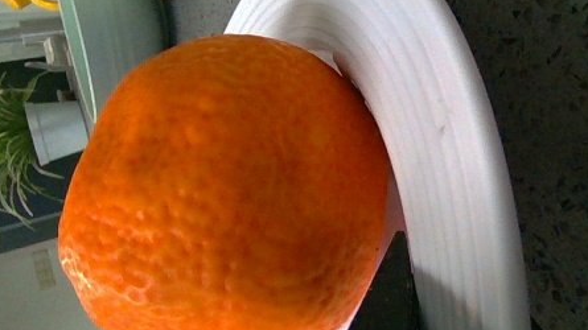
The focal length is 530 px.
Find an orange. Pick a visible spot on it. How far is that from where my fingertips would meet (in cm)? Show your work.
Where the fingertips would meet: pixel (413, 245), depth ~ 10.0 cm
Orange: pixel (226, 206), depth ~ 8.8 cm
Ahead = object depth - fingertip depth = 8.8 - 10.0 = -1.2 cm
Right of the fingertips ~ -3.2 cm
Down from the fingertips ~ -0.9 cm
Total distance = sqrt(ahead**2 + right**2 + down**2) = sqrt((-1.2)**2 + (-3.2)**2 + (-0.9)**2) = 3.5 cm
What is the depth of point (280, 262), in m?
0.091
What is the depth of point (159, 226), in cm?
8.6
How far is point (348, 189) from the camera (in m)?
0.101
